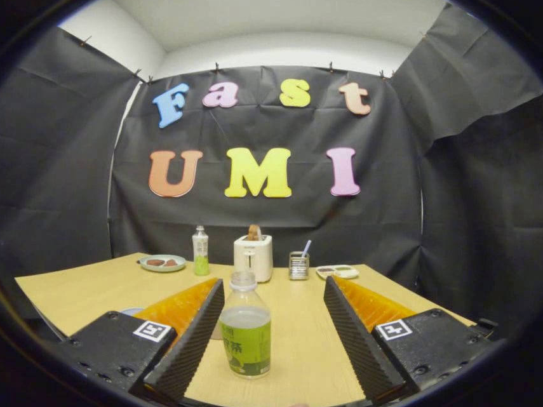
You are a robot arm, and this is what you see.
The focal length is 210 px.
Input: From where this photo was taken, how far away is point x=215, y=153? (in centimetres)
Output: 101.6 centimetres
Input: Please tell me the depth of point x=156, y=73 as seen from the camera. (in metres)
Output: 1.271 metres
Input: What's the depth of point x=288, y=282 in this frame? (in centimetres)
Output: 64.7 centimetres
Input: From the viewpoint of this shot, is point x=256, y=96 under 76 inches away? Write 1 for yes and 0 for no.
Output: 1
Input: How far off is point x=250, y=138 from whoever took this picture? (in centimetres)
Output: 101.7 centimetres
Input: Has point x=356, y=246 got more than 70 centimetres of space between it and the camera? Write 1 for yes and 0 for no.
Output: 1
